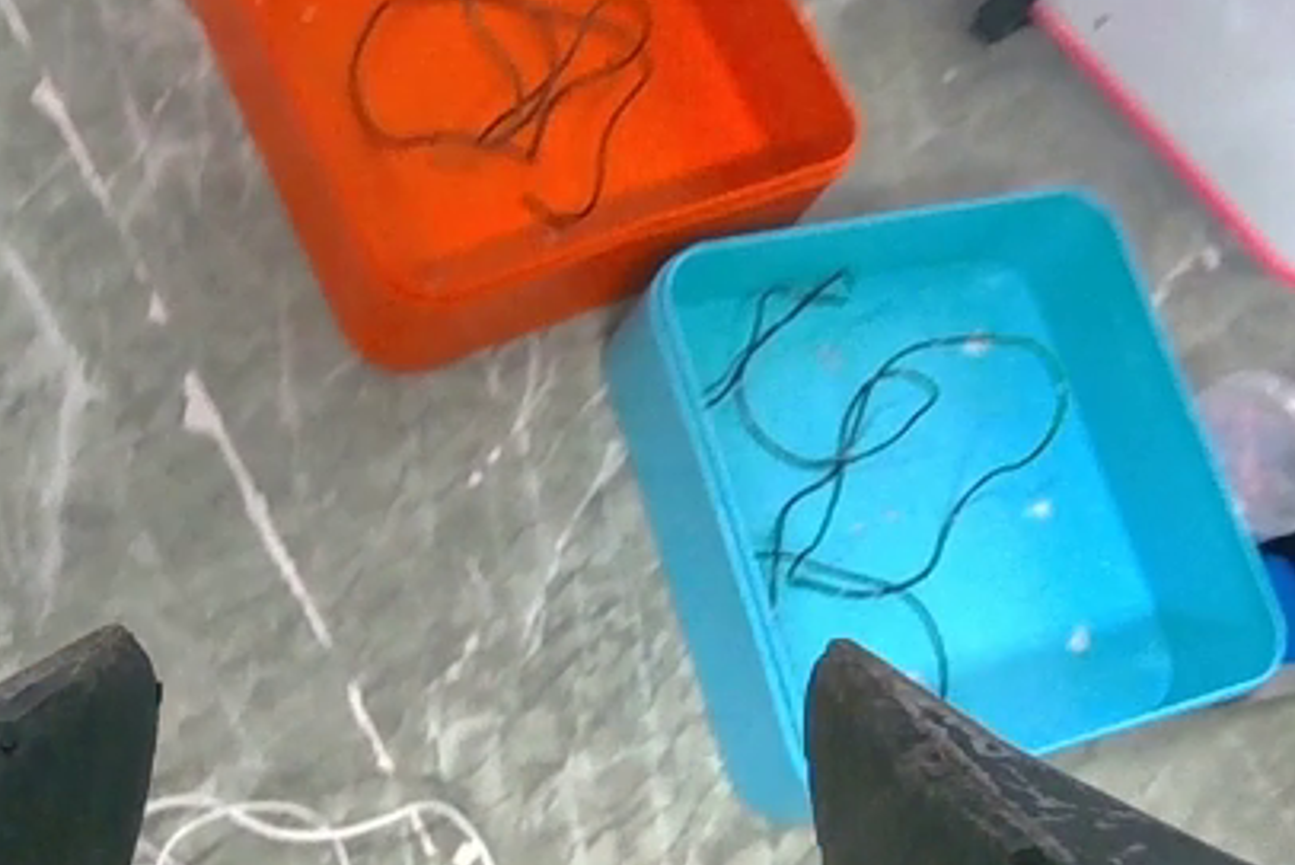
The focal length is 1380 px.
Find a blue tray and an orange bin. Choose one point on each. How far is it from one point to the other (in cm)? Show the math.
Blue tray: pixel (1086, 620), depth ≈ 50.1 cm
Orange bin: pixel (531, 84), depth ≈ 50.8 cm
Offset across the image ≈ 28.3 cm
Depth offset = 50.8 − 50.1 = 0.7 cm
Total distance = √(offset across the image² + depth offset²) = √(28.3² + 0.7²) = 28.3 cm
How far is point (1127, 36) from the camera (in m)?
0.537
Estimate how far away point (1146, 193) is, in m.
0.573
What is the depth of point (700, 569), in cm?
44.0
